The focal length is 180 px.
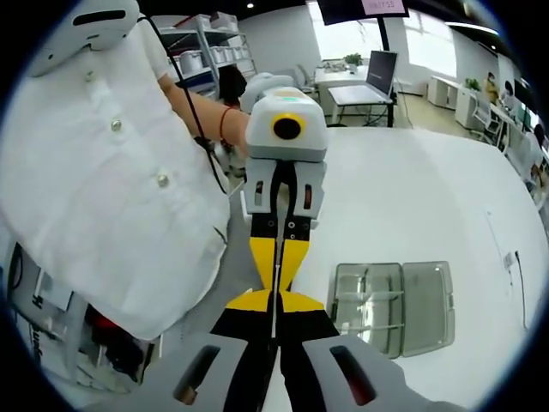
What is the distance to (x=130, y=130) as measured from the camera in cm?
14.0

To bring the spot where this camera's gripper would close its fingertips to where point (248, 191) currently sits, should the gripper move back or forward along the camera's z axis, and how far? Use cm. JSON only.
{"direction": "forward", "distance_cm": 4.1}

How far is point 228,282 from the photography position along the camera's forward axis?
259 millimetres

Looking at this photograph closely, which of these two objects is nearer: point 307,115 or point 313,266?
point 307,115

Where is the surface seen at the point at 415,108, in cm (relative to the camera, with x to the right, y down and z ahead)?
(282.9, -203.7, 239.8)

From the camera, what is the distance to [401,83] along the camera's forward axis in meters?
1.329

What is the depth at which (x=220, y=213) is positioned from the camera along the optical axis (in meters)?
0.254

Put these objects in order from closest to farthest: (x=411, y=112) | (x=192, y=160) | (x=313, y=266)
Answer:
1. (x=192, y=160)
2. (x=313, y=266)
3. (x=411, y=112)

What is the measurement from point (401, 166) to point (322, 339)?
575 mm

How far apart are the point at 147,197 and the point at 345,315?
33.3 centimetres

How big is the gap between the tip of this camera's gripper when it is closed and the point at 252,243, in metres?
0.046

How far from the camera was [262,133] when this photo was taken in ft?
0.483

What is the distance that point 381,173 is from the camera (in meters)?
0.455

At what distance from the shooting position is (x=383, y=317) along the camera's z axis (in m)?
0.230

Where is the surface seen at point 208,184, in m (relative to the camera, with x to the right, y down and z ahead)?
(-0.096, -0.035, 0.246)

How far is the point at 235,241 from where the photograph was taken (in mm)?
293

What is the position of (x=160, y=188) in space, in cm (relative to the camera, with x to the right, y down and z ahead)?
(-12.6, -2.3, 17.1)

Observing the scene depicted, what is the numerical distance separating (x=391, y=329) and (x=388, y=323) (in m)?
0.014

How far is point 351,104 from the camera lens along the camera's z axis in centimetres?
63.2

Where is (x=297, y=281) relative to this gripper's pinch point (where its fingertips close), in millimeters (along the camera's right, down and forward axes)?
(38, 75, 198)

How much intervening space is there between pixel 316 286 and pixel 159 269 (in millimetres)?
262

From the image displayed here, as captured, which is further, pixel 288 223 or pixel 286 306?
pixel 288 223

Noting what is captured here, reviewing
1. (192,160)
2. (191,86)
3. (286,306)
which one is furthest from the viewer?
(191,86)

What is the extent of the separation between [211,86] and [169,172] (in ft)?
7.367

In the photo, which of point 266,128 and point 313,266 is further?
point 313,266

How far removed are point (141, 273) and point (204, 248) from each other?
0.091 metres

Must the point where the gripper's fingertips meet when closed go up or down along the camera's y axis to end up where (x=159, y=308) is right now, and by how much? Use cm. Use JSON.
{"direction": "down", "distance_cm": 5.0}
